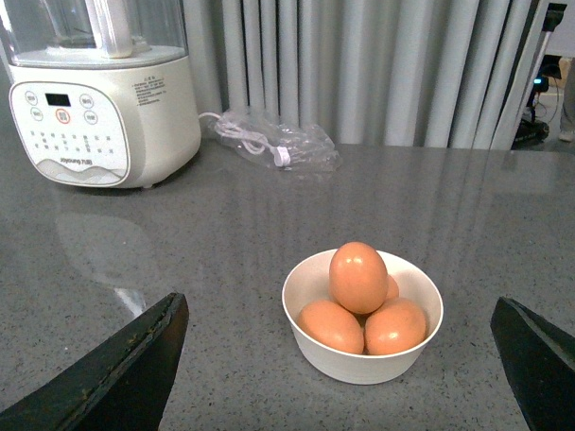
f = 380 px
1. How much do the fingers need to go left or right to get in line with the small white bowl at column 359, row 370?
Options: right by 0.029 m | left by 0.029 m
right by 0.029 m
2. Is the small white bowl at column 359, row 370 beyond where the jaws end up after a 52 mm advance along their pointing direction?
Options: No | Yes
Yes
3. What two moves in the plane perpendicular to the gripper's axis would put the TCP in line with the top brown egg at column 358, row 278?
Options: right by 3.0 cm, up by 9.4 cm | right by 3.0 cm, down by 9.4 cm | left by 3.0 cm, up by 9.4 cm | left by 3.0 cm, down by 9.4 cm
right by 3.0 cm, down by 9.4 cm
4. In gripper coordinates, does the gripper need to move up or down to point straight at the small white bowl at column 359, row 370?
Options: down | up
down
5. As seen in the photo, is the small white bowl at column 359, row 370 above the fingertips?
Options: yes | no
no
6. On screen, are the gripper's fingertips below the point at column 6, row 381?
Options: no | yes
no
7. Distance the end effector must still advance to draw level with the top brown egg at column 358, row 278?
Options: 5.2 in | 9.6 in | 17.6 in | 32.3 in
5.2 in
